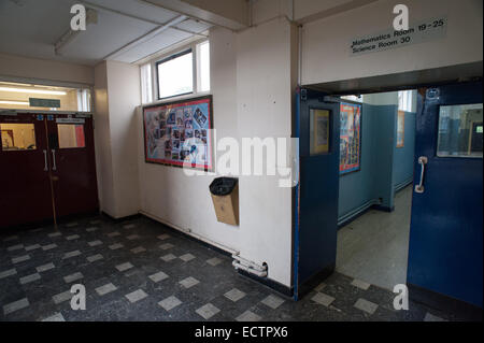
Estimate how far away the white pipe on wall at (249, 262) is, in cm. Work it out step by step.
Opposite edges: (232, 257), (268, 267)
Real span ≈ 39.4 cm
Span in pixels = √((268 − 232)² + (267 − 257)²) = 37 px
Focal length ≈ 270 px
Distance = focal length × real span / span in pixels = 270 × 39.4 / 37 = 287.5 cm
